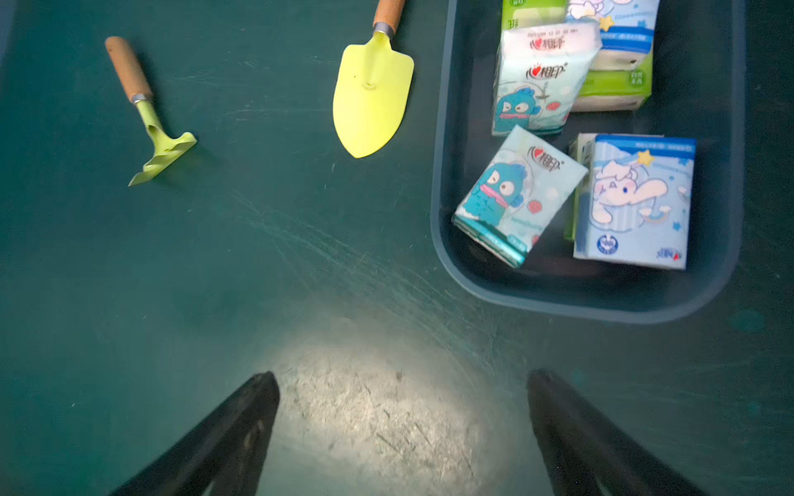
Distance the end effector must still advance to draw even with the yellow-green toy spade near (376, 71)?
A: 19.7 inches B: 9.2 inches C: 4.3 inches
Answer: B: 9.2 inches
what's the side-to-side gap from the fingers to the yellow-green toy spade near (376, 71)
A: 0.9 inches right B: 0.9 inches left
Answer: B: 0.9 inches left
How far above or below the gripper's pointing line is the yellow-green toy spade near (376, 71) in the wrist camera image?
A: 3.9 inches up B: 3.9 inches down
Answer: A: 3.9 inches up
